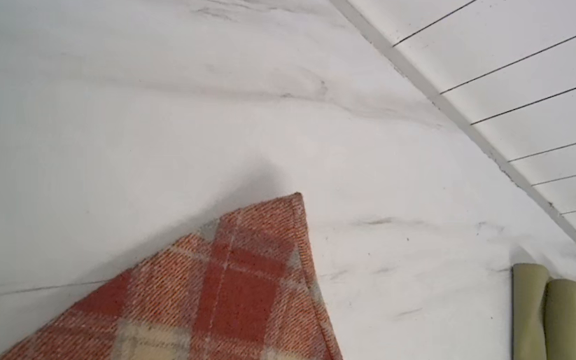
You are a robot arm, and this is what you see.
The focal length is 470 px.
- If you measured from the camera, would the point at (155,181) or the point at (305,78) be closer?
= point at (155,181)
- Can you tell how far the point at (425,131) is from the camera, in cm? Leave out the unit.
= 43.7
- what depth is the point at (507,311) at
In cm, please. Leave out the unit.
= 47.8
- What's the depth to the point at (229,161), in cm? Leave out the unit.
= 28.7
